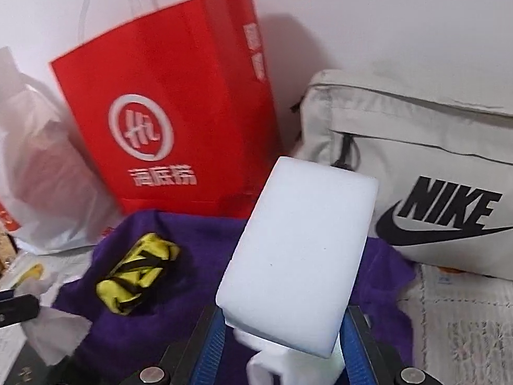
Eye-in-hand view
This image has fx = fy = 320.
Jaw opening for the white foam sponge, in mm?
~47 millimeters
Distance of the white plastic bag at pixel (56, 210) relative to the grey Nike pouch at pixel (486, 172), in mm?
~512 millimeters
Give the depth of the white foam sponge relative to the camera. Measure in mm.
~115 millimeters
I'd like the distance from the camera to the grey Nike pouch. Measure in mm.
~240 millimeters
